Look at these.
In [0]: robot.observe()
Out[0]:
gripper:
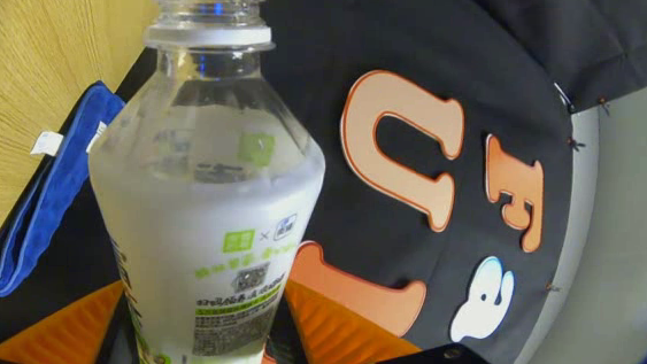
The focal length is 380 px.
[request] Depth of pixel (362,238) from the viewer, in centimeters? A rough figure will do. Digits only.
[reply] 59
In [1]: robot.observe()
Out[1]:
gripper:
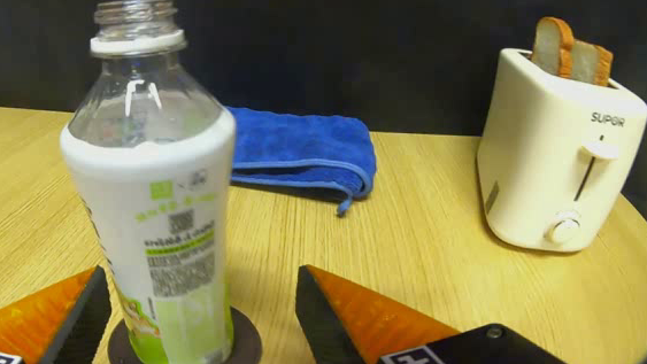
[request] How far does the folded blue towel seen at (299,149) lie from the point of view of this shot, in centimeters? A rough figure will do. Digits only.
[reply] 37
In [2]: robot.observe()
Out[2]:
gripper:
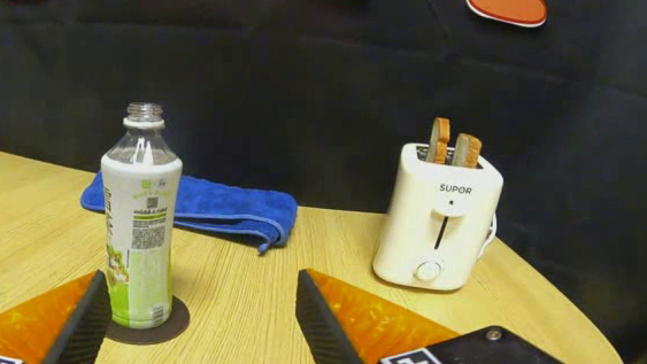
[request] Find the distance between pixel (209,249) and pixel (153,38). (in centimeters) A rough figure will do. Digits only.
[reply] 36
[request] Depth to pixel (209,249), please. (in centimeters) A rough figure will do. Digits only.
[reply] 44
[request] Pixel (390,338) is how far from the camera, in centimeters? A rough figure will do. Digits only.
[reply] 11
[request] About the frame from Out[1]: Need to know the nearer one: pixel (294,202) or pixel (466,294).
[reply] pixel (466,294)
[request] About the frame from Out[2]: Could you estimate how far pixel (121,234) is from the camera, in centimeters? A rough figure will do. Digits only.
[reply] 23
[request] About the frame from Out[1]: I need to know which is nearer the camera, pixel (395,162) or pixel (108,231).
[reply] pixel (108,231)
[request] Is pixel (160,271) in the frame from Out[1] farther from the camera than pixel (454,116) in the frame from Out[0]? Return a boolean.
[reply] False
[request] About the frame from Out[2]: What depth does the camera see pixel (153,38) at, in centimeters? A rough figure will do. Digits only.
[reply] 47
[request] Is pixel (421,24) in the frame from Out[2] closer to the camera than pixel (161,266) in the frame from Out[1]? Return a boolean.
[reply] False
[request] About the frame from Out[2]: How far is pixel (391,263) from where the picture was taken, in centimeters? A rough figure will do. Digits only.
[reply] 42
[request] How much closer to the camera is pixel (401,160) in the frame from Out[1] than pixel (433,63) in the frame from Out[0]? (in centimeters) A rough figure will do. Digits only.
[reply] 28
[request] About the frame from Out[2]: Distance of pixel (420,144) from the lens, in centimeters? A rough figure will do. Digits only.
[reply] 52
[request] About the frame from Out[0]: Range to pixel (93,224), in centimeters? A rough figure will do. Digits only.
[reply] 44
